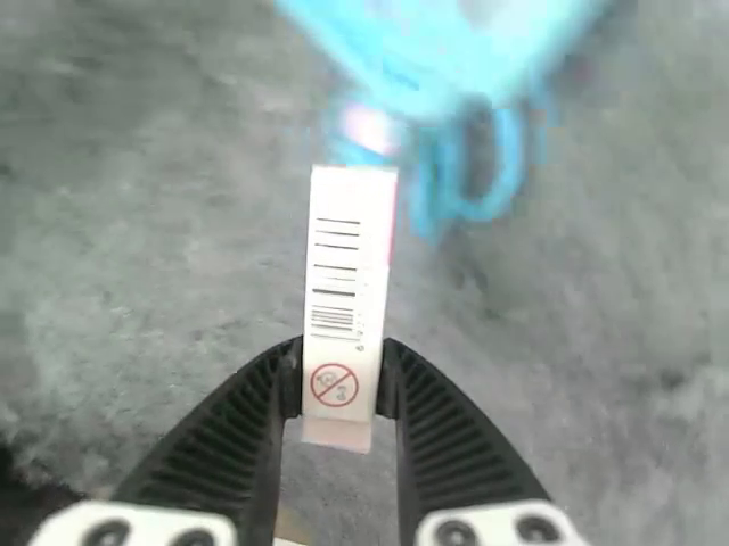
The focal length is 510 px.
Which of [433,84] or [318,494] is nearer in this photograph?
[433,84]

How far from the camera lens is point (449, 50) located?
176 mm

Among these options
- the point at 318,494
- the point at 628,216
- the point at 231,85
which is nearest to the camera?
the point at 231,85

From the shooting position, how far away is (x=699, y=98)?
7.34 inches

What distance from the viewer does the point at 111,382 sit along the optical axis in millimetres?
199

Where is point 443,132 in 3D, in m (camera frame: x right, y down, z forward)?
(0.024, -0.050, 0.183)

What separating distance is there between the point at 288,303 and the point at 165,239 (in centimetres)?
5.0

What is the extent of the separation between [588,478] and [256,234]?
17.4 cm

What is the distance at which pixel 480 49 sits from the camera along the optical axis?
0.177 metres

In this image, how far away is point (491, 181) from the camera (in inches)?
7.45

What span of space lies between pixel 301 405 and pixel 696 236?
6.62 inches

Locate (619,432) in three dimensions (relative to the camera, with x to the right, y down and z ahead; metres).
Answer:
(0.103, 0.068, 0.219)

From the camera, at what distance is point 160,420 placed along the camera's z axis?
20.4 centimetres

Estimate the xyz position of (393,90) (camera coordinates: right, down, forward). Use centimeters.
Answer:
(0.6, -6.3, 17.8)

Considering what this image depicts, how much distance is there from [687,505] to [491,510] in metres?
0.210

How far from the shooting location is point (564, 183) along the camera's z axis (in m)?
0.191

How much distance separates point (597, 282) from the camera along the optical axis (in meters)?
0.202

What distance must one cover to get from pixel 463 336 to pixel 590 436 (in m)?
0.073

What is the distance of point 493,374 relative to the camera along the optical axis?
0.209m

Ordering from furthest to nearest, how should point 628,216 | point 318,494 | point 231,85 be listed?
point 318,494, point 628,216, point 231,85

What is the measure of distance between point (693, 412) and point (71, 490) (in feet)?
0.848
